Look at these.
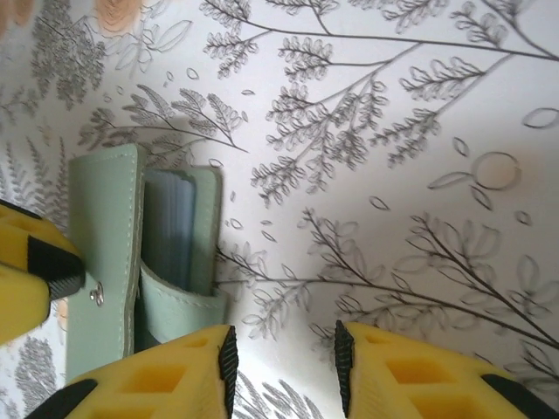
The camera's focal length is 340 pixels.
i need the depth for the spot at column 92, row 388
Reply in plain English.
Measured from the camera, the spot at column 92, row 388 is 0.060 m away.
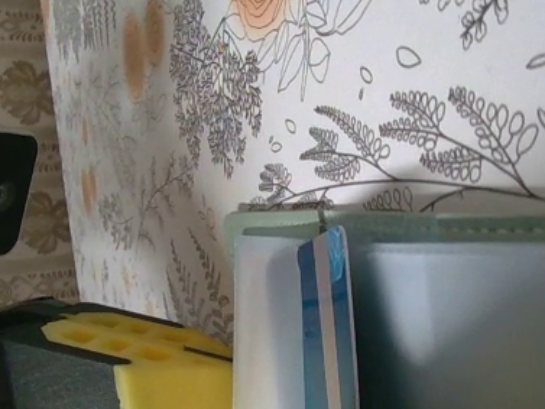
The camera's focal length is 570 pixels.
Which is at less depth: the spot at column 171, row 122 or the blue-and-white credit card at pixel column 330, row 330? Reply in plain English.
Depth-wise, of the spot at column 171, row 122 and the blue-and-white credit card at pixel column 330, row 330, the nearer is the blue-and-white credit card at pixel column 330, row 330.
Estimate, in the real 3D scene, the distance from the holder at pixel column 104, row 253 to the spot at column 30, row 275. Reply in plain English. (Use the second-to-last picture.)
The direct distance between the holder at pixel column 104, row 253 and the spot at column 30, row 275 works out to 0.025 m.
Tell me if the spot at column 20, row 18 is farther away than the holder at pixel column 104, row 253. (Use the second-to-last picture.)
Yes.
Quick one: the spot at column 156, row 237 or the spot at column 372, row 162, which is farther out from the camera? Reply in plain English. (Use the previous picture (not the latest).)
Between the spot at column 156, row 237 and the spot at column 372, row 162, the one that lies farther from the camera is the spot at column 156, row 237.
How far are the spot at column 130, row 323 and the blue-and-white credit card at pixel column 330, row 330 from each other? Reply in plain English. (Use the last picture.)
Going straight from the spot at column 130, row 323 to the blue-and-white credit card at pixel column 330, row 330 covers 0.107 m.
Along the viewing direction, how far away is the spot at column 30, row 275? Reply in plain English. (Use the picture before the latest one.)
The camera is separated from the spot at column 30, row 275 by 0.106 m.
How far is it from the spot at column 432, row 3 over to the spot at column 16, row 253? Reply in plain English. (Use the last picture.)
The spot at column 16, row 253 lies at a distance from the spot at column 432, row 3 of about 0.633 m.
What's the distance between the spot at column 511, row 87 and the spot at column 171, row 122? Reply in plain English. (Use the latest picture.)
The distance of the spot at column 511, row 87 from the spot at column 171, row 122 is about 0.175 m.
